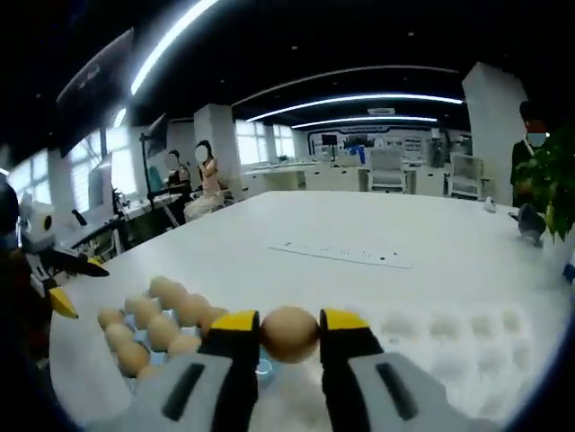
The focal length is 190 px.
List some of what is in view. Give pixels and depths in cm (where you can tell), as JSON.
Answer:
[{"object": "pale white tray", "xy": [458, 352]}, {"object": "white counter", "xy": [377, 225], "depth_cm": 45.1}, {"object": "brown egg", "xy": [288, 333], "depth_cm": 9.4}]

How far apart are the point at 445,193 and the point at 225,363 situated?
2607 mm

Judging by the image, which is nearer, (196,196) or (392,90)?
(196,196)

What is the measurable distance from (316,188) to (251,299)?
2482mm

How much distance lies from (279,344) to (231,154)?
462.2 cm

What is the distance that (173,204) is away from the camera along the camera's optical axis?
77.21 inches

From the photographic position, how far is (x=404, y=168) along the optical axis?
2.035 m

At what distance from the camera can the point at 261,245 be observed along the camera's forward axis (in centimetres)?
42.3

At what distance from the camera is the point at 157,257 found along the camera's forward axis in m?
0.402

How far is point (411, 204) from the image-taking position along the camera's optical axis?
1.920ft

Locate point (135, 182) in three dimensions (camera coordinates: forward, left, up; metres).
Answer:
(3.025, 3.379, 0.888)

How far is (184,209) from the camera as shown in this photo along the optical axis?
2.031 meters

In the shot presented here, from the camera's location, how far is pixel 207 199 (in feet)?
6.768

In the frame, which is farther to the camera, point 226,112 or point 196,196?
point 226,112

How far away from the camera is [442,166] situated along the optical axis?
207.5 centimetres

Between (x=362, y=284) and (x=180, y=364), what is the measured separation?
257 mm

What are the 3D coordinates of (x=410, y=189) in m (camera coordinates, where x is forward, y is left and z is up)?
(2.064, -1.557, 0.434)

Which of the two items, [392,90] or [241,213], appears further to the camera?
[392,90]
